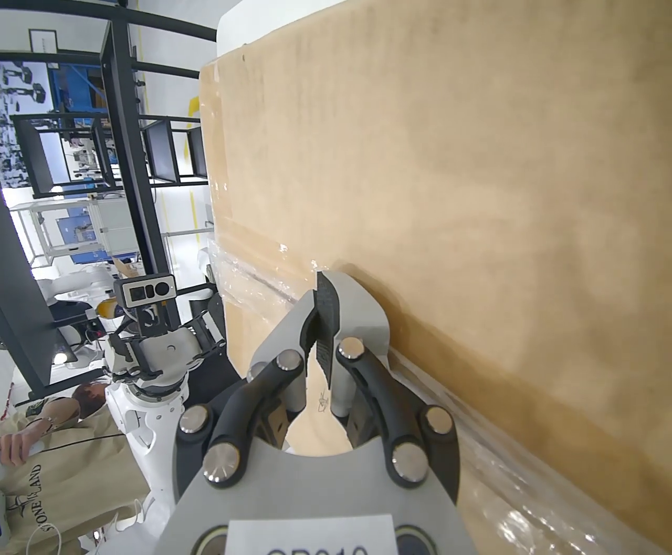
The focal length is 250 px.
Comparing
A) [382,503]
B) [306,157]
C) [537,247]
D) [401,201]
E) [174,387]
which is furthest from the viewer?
[174,387]

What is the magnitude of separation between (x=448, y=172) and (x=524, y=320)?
0.054 meters

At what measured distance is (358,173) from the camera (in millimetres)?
112

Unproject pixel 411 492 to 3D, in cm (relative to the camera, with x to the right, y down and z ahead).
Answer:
(1.7, 4.6, 5.2)

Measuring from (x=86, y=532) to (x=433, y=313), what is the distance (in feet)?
3.229

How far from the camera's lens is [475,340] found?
0.303ft

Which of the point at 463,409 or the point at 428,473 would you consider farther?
the point at 463,409

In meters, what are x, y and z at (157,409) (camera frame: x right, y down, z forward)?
(-0.232, 0.182, 0.334)

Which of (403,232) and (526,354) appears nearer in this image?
(526,354)

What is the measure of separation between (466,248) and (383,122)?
5.8cm

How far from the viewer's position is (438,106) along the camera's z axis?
0.269 feet

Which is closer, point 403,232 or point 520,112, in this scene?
point 520,112

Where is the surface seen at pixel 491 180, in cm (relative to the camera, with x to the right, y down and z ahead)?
(5.0, -2.9, 7.6)

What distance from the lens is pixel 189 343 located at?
0.292 m

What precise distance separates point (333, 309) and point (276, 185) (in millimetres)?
96

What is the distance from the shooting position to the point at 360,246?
0.122 m

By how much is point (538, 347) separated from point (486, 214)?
46 millimetres

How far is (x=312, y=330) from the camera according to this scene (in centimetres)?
10.6

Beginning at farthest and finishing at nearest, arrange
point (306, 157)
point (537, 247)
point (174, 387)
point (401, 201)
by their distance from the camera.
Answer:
point (174, 387), point (306, 157), point (401, 201), point (537, 247)

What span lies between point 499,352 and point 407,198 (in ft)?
0.214

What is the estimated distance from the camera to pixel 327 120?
0.117 meters

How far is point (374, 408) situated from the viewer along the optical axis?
0.228 feet

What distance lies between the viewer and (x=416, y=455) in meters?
0.056
